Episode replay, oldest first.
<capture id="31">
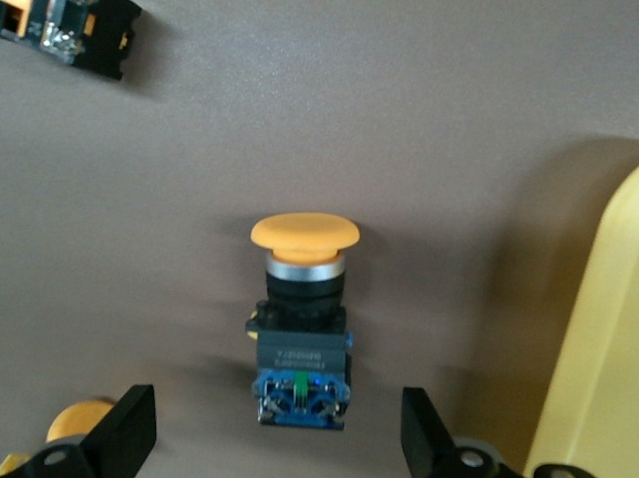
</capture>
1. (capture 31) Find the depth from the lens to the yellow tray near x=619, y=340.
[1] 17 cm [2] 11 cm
1
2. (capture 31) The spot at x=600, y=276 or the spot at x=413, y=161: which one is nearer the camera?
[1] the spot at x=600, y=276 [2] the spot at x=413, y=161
1
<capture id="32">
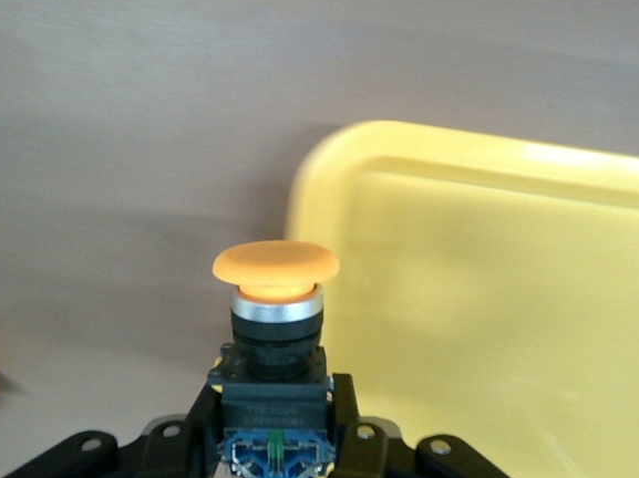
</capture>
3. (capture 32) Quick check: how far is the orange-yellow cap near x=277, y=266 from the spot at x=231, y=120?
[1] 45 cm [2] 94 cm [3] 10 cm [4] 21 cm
3
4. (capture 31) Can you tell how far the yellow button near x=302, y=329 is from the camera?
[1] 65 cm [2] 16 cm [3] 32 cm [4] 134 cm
2
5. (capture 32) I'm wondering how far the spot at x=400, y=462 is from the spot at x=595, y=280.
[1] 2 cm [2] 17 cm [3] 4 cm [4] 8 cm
2
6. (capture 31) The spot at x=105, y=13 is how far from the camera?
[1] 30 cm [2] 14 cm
2
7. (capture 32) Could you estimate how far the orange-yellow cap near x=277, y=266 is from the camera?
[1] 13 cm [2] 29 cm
1
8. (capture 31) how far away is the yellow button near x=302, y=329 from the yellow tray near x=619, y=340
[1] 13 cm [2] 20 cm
1
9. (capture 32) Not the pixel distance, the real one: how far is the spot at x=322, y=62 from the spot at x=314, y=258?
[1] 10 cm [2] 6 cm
1
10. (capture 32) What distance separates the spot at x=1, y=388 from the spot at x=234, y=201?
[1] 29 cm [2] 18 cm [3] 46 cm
2
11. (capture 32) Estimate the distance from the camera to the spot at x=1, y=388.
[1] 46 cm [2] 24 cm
2
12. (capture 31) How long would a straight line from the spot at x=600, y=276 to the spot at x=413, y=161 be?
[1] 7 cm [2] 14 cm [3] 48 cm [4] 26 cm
1
